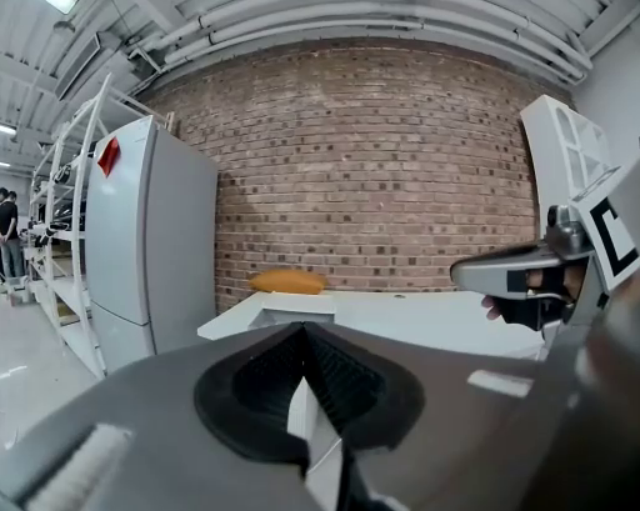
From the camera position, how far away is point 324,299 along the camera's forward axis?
2.333 ft

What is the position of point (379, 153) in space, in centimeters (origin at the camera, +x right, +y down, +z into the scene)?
(35.7, -58.9, 98.4)

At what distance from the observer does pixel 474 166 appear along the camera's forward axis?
93.4 centimetres

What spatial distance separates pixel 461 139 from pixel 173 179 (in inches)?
65.04

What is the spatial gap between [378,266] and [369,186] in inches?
17.89

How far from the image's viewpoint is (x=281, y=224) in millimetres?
1079

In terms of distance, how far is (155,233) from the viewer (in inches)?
24.23

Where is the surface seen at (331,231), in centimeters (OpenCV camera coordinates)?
(6.7, -13.3, 105.6)

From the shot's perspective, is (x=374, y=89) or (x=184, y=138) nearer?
(x=374, y=89)

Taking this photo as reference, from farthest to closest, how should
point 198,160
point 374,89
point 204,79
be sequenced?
point 204,79, point 374,89, point 198,160

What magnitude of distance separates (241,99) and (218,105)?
210mm

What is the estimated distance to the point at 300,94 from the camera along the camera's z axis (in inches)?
38.68

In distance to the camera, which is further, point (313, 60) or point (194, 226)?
point (313, 60)

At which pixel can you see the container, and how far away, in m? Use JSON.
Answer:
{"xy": [276, 312], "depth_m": 0.624}

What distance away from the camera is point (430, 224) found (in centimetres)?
100.1

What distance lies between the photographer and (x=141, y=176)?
1.647 feet

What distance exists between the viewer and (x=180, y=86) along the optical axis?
105.1 centimetres

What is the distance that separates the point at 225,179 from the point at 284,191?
1.411 feet
